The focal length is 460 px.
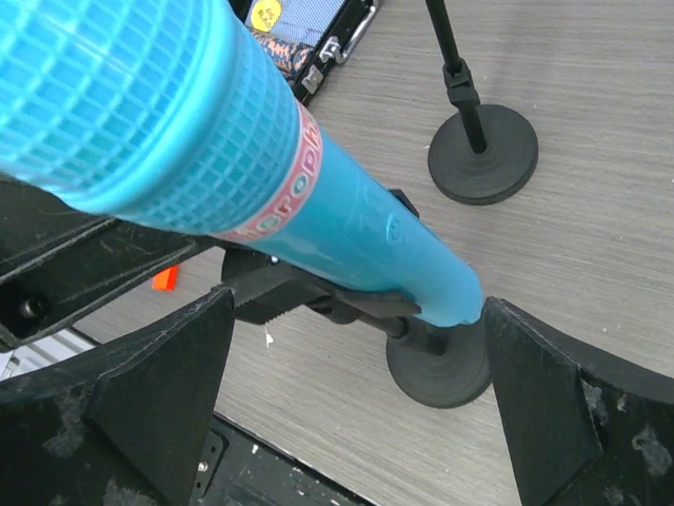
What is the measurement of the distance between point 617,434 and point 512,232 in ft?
1.319

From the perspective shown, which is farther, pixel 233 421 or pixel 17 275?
pixel 233 421

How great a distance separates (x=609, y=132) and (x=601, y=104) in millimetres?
32

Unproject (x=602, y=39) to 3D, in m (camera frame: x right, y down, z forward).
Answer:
(0.280, -0.225, 0.460)

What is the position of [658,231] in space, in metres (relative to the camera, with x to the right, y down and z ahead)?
(0.289, -0.019, 0.389)

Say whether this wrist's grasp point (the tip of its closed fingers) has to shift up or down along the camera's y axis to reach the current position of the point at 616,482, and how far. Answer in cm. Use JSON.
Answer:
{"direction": "down", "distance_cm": 1.9}

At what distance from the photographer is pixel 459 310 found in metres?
0.187

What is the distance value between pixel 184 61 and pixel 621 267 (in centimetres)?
43.2

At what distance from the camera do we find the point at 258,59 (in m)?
0.079

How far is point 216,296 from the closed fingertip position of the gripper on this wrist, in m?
0.043

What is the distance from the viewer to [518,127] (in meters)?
0.457

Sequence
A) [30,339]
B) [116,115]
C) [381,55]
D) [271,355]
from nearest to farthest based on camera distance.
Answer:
1. [116,115]
2. [30,339]
3. [271,355]
4. [381,55]

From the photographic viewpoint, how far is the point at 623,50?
448 millimetres

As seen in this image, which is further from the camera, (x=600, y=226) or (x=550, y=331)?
(x=600, y=226)

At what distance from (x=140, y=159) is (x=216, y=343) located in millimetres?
81

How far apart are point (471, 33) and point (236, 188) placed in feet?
1.787

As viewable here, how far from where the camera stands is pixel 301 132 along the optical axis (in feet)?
0.297

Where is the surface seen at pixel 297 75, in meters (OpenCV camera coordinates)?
(-0.049, -0.222, 0.572)

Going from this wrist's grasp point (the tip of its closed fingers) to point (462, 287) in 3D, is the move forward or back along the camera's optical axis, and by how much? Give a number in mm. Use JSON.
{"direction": "forward", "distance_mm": 30}

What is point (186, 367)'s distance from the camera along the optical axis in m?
0.115

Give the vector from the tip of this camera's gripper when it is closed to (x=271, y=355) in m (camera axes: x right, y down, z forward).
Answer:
(-0.080, 0.099, 0.371)

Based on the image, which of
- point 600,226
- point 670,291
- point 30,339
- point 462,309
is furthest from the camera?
point 600,226

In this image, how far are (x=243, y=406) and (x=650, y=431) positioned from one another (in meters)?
0.501

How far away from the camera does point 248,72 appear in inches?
2.95

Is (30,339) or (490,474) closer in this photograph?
(30,339)

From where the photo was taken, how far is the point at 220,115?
0.072m

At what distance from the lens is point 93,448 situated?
0.077 m
